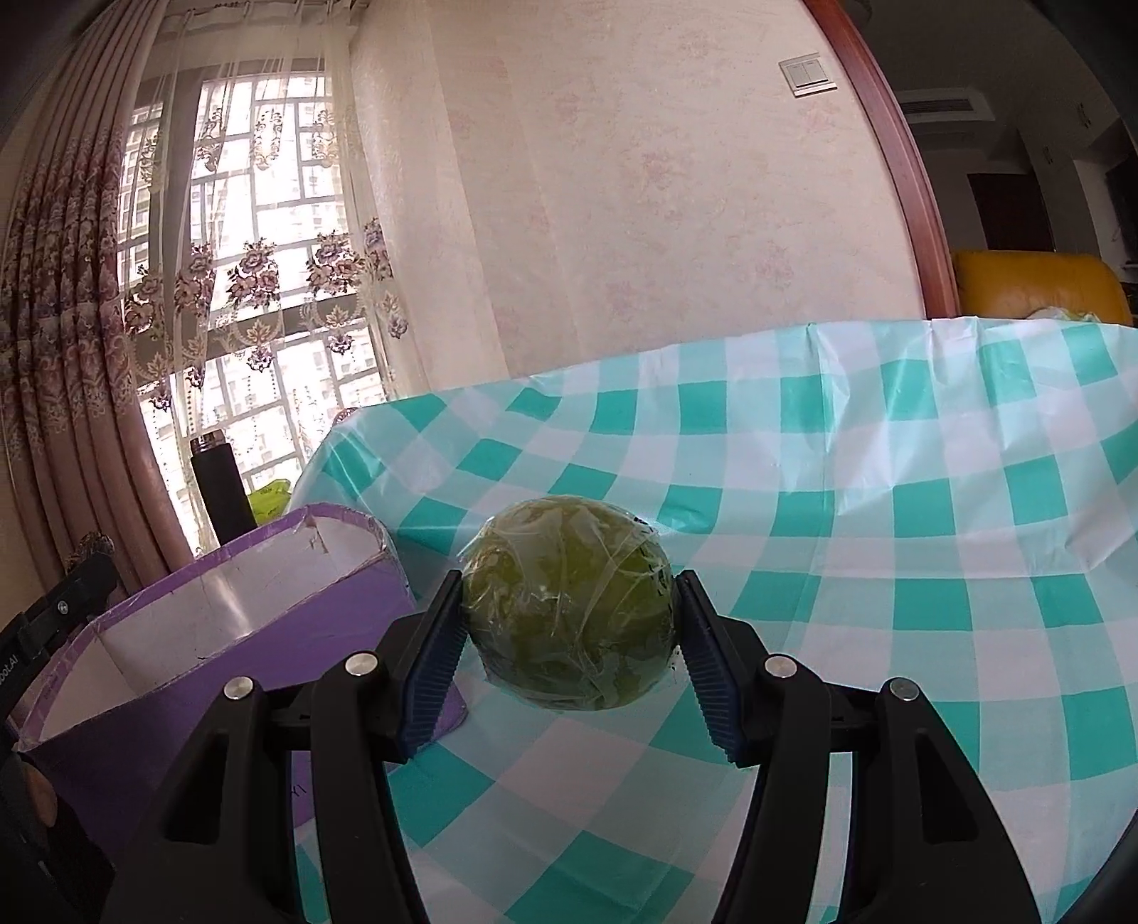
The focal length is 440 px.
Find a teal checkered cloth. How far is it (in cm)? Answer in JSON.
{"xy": [918, 502], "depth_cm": 28.7}
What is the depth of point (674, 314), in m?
0.86
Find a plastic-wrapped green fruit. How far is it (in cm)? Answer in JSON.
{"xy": [567, 582], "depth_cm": 9.6}
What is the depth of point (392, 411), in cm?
45.5
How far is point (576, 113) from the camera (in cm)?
78.2
